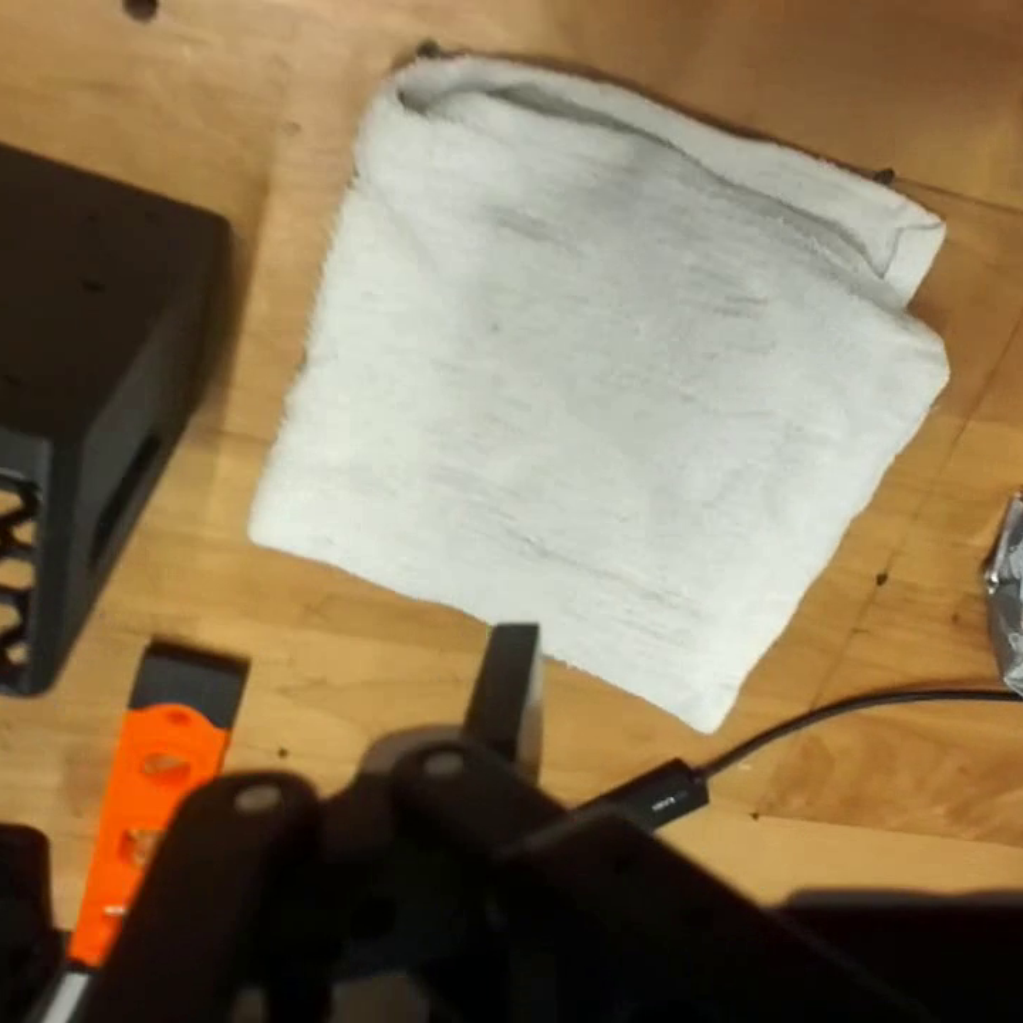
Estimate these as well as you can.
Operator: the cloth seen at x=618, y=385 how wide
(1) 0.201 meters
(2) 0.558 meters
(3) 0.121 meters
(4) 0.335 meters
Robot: 1
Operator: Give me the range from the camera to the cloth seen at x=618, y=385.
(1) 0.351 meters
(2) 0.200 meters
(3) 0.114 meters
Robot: 1
